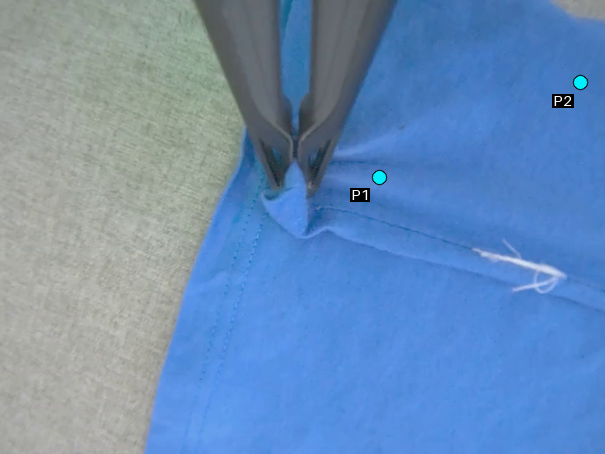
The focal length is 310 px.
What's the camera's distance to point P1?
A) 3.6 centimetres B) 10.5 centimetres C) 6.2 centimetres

B

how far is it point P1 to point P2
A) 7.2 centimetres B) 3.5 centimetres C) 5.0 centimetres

A

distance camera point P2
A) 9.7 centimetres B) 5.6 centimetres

A

